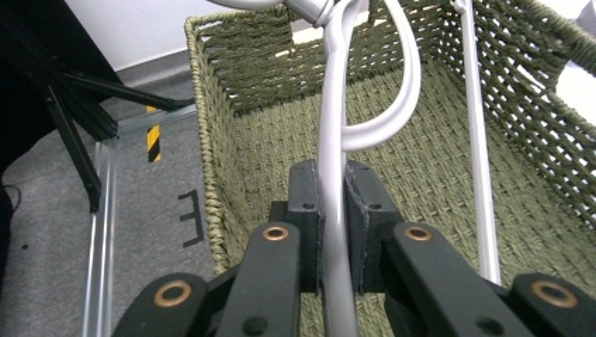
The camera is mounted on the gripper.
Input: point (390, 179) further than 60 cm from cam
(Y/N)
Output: N
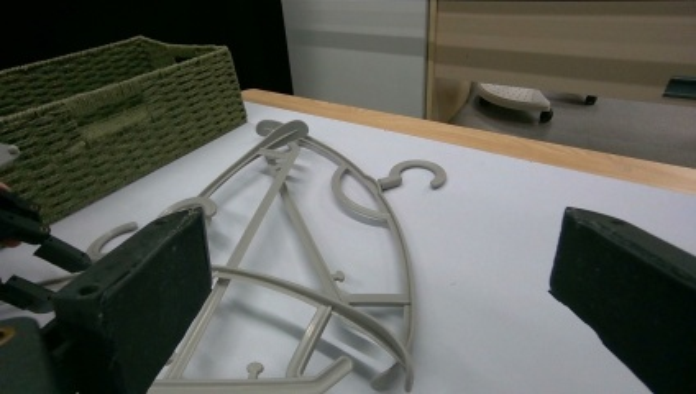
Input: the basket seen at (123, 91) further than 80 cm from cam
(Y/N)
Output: N
